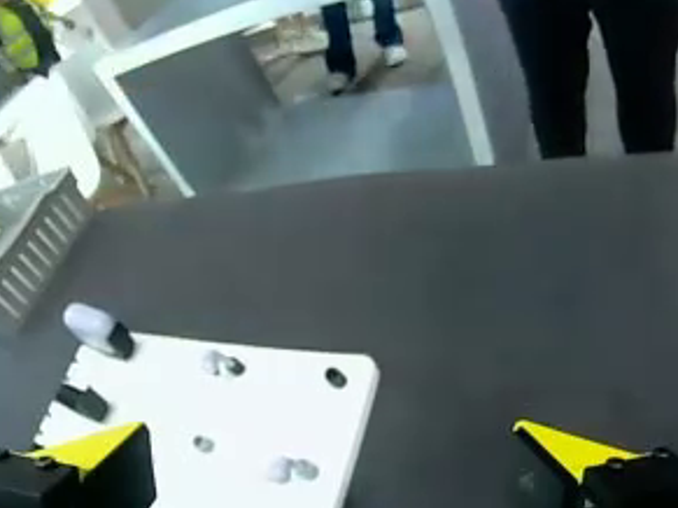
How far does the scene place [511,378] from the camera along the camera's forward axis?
260 millimetres

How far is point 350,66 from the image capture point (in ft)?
7.01

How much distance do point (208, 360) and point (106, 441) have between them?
0.27m

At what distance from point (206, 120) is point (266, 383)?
170.7 cm

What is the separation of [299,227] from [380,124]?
1445 mm

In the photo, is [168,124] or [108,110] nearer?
[168,124]

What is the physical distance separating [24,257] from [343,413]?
0.46 metres

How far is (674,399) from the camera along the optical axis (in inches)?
8.09

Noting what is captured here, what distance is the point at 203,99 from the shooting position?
1.82 m

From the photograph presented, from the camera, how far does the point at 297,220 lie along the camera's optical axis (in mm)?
434

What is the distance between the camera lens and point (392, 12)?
2.02 m

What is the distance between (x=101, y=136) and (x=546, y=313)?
229.6 centimetres

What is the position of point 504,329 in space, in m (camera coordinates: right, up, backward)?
(0.099, -0.045, -0.282)

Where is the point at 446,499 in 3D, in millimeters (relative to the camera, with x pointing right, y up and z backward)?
(55, -127, -229)

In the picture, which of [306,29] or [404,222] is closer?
[404,222]

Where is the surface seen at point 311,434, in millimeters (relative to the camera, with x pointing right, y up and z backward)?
(-17, -107, -280)

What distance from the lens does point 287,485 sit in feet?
0.87

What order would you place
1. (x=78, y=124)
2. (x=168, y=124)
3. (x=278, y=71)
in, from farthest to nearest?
(x=278, y=71)
(x=168, y=124)
(x=78, y=124)

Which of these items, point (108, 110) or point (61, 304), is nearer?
point (61, 304)

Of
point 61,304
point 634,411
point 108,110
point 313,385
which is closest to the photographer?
point 634,411

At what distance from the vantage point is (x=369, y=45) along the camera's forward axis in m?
2.40

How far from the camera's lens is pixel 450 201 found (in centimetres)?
37.3

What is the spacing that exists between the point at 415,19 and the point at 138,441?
106.63 inches
